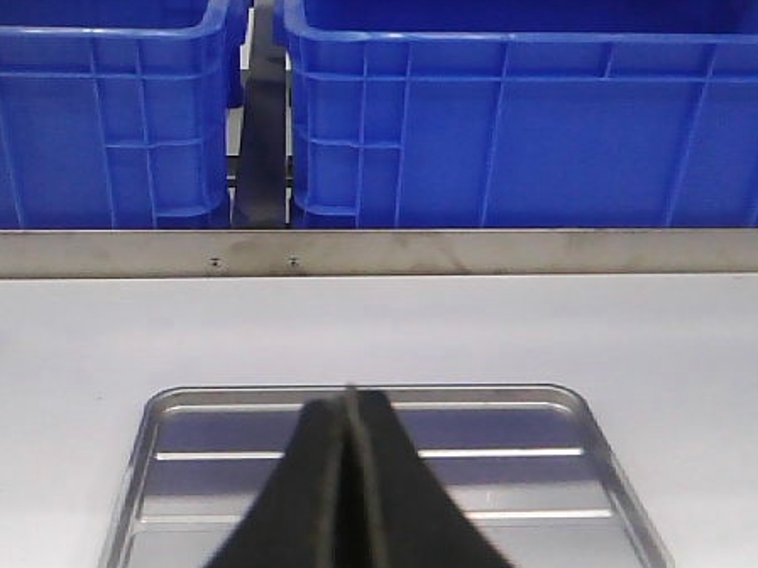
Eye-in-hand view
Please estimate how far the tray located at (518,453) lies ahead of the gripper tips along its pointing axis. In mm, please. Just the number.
250
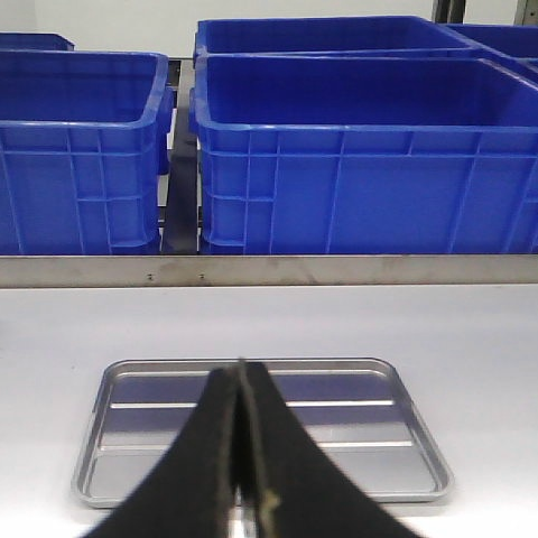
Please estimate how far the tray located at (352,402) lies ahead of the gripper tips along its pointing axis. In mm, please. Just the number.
251
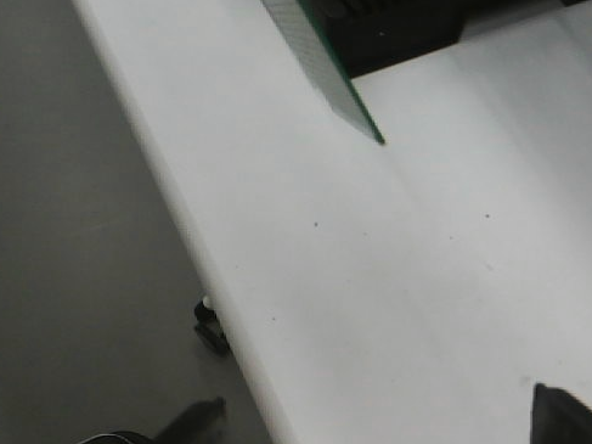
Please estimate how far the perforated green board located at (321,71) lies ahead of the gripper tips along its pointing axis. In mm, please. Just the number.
232
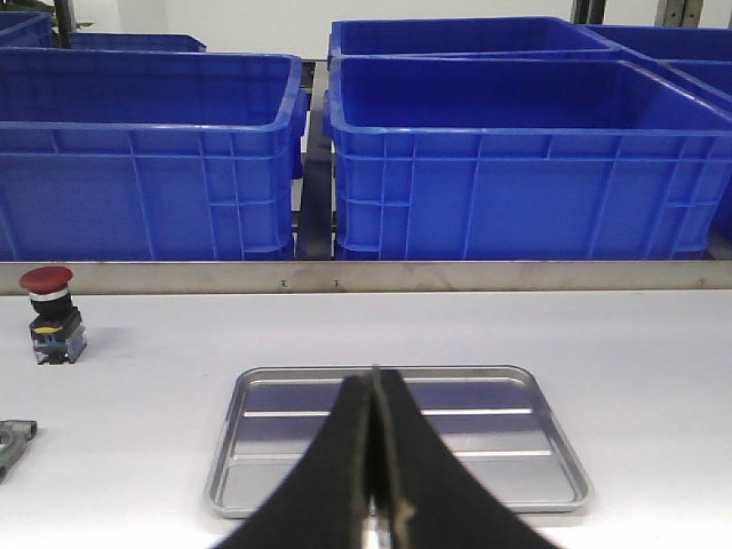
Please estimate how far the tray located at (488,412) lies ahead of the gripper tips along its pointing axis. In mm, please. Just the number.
250
